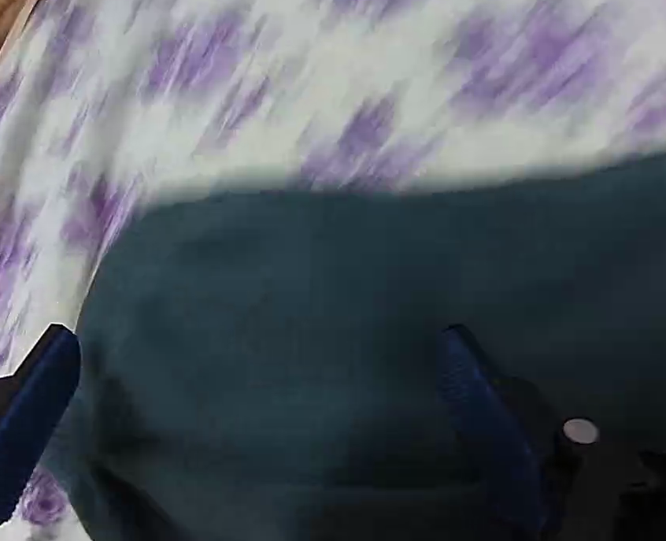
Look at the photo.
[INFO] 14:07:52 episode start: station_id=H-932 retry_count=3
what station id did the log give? H-932
how far is it the purple-flowered bedsheet near (229, 64) to the point at (373, 227) Around 12.2cm.
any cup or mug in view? no, none visible
From where this photo was taken, how far away is the point at (164, 527)? Around 11.4cm.
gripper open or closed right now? open
How far back from the lens is the purple-flowered bedsheet near (229, 64)? Around 20.6cm.
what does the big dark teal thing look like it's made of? fabric, some kind of cloth
